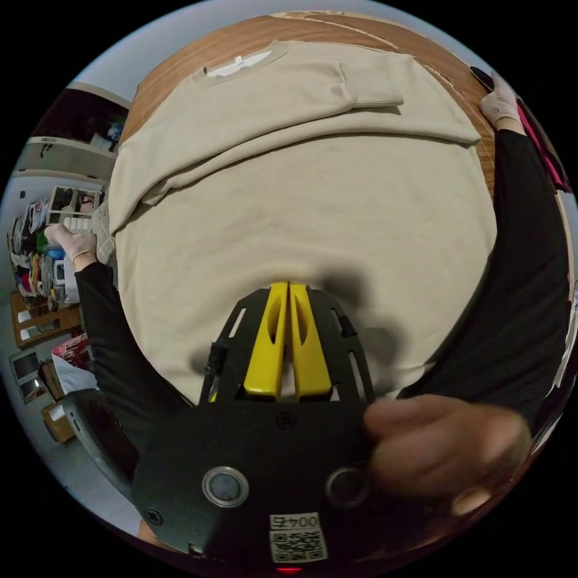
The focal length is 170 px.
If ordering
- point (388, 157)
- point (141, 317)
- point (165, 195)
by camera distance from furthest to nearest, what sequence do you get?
1. point (141, 317)
2. point (165, 195)
3. point (388, 157)

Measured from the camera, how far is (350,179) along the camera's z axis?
146 millimetres

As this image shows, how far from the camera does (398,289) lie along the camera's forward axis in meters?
0.158

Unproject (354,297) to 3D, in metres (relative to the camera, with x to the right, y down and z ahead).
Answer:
(0.067, 0.005, 0.168)

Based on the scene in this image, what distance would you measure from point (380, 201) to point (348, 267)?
0.080 metres

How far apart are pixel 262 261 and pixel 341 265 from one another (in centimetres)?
8.4

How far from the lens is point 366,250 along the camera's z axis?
6.20 inches

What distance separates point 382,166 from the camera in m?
0.135

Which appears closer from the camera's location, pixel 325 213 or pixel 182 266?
pixel 325 213

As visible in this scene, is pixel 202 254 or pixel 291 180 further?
pixel 202 254

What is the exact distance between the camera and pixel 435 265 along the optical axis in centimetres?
14.5

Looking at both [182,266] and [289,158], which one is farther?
[182,266]

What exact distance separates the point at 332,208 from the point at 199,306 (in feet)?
0.650

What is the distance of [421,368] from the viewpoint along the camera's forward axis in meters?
0.163

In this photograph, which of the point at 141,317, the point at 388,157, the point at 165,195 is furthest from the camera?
the point at 141,317

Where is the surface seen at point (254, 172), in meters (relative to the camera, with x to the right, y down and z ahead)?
(-0.040, -0.136, 0.160)

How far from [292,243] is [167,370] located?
307 mm

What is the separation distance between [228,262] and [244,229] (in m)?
0.043

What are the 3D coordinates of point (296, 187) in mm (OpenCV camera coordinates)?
(7, -111, 157)

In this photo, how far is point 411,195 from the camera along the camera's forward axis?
0.446 feet

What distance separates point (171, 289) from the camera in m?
0.207

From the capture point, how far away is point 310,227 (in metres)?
0.163
